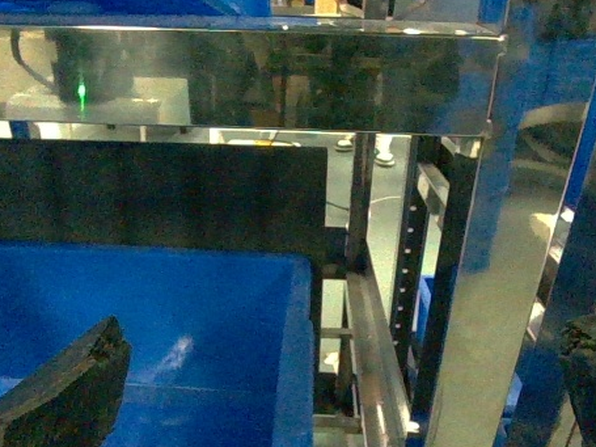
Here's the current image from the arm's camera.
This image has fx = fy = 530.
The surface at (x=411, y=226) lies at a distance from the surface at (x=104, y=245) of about 57.1cm.
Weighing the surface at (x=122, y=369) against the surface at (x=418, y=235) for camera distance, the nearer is the surface at (x=122, y=369).
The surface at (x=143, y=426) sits 52.6cm from the camera.
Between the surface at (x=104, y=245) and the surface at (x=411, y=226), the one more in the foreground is the surface at (x=104, y=245).
